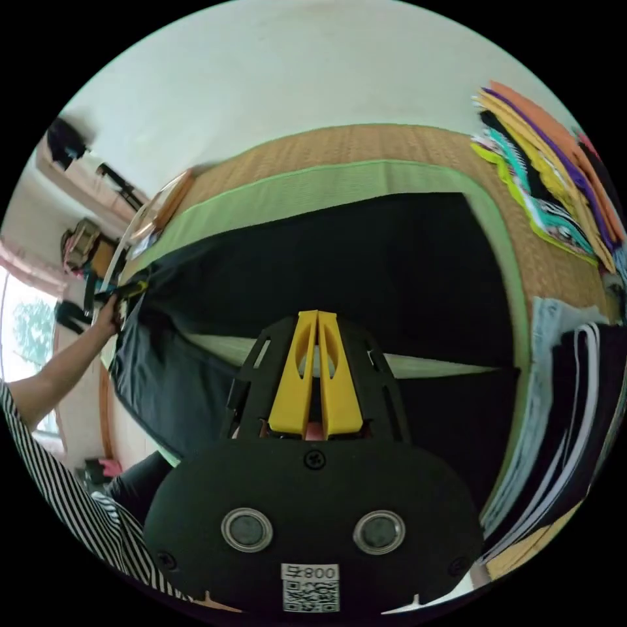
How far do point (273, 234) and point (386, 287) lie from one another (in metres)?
0.249

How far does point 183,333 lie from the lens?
14.11 inches

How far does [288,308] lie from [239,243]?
217mm

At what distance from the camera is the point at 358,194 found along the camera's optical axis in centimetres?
31.5

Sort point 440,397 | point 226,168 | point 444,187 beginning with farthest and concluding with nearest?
point 226,168 > point 444,187 > point 440,397

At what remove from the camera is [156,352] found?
1.205ft

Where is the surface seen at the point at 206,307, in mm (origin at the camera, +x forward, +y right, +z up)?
(354, -237, 24)

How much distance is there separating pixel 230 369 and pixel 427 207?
1.488 ft

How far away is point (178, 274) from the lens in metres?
0.414

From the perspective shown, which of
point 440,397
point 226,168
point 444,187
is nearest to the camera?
point 440,397

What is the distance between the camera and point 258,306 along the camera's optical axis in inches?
12.36

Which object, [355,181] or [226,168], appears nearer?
[355,181]

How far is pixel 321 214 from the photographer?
32.7 centimetres

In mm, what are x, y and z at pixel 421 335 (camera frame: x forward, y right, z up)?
(220, 138, -21)

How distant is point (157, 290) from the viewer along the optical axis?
0.425m

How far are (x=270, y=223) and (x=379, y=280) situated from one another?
0.269m

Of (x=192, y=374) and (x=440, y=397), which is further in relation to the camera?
(x=192, y=374)

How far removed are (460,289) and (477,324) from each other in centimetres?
5.6

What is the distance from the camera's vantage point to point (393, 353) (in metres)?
0.226

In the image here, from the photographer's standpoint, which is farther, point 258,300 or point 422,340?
point 258,300

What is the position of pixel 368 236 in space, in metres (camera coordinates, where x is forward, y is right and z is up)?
(0.281, 0.086, 0.137)

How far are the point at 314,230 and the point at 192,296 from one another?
0.315 metres

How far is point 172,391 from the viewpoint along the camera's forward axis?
0.320 meters
